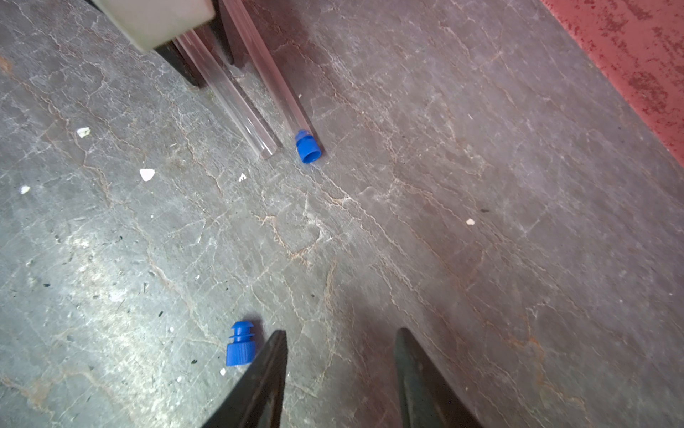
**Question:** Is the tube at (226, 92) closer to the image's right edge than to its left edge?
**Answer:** no

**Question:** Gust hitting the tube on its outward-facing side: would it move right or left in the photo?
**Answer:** right

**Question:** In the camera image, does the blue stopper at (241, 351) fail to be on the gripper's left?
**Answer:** no

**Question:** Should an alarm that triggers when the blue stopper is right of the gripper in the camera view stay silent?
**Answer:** yes

